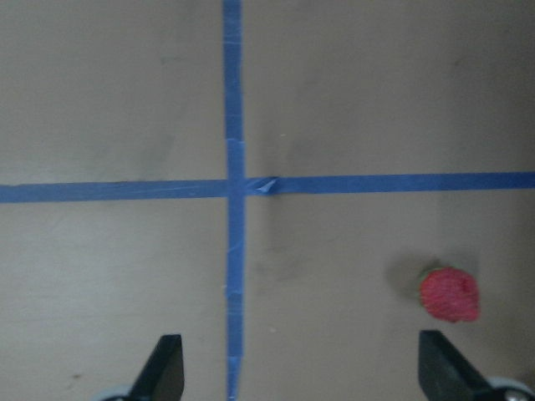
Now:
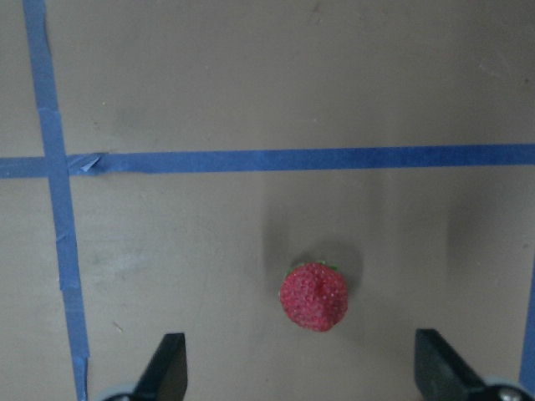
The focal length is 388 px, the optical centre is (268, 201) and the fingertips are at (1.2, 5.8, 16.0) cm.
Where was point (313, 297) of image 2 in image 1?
[462, 294]
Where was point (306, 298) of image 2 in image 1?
[454, 294]
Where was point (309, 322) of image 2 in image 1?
[460, 315]
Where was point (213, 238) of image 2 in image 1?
[361, 248]
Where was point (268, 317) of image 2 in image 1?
[401, 313]
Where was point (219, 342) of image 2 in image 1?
[358, 338]
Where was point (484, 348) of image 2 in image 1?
out of view
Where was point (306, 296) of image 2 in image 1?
[454, 293]
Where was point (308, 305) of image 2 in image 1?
[457, 300]
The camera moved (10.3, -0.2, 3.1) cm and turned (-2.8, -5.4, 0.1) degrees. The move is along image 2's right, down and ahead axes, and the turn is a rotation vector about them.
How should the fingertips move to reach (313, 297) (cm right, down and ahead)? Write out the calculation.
Same point in image 1: (462, 294)
Lens distortion: small
Without the rotation = (462, 294) rotated by (2.8, 5.4, -0.1) degrees = (508, 278)
Disparity in x = 508 − 313 = 195 px
Pixels from centre = 508 − 268 = 240 px
Depth = (focal length × move right − pixels from centre × move ahead) / disparity = (388 × 10.3 − 240 × 3.1) / 195 = (3996.4 − 744) / 195 = 3252.4 / 195 = 16.7 cm
Right of the camera = (x − centre x) × depth / focal length = (313 − 268) × 16.7 / 388 = 1.9 cm
Down from the camera = (y − centre y) × depth / focal length = (297 − 201) × 16.7 / 388 = 4.1 cm
Offset = (right, down, depth) − fingertips = (1.9, 4.1, 16.7) − (1.2, 5.8, 16.0) = (0.7, -1.7, 0.7) cm
Would the fingertips close on that exact spot? maybe
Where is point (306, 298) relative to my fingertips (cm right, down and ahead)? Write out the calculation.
Same point in image 1: (454, 294)
Lens distortion: small
Without the rotation = (454, 294) rotated by (2.8, 5.4, -0.1) degrees = (499, 278)
Disparity in x = 499 − 306 = 193 px
Pixels from centre = 499 − 268 = 231 px
Depth = (focal length × move right − pixels from centre × move ahead) / disparity = (388 × 10.3 − 231 × 3.1) / 193 = (3996.4 − 716.1) / 193 = 3280.3 / 193 = 17.0 cm
Right of the camera = (x − centre x) × depth / focal length = (306 − 268) × 17.0 / 388 = 1.7 cm
Down from the camera = (y − centre y) × depth / focal length = (298 − 201) × 17.0 / 388 = 4.2 cm
Offset = (right, down, depth) − fingertips = (1.7, 4.2, 17.0) − (1.2, 5.8, 16.0) = (0.5, -1.6, 1.0) cm
Would the fingertips close on that exact spot? maybe
